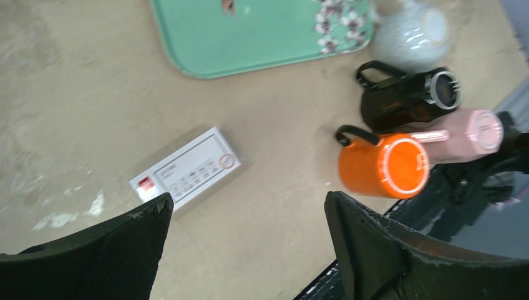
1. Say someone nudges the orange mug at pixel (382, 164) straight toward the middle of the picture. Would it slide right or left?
left
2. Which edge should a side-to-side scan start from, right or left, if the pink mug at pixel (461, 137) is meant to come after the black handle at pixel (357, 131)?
left
